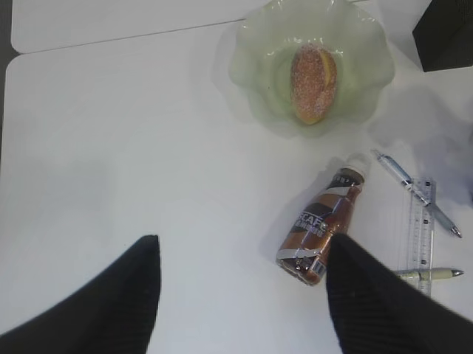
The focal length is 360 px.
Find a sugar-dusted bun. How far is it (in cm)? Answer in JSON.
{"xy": [314, 66], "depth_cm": 47.5}
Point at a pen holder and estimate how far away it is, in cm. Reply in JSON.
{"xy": [442, 33], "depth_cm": 47.9}
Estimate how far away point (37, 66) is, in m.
0.580
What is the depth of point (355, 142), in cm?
50.8
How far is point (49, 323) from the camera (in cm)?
7.1
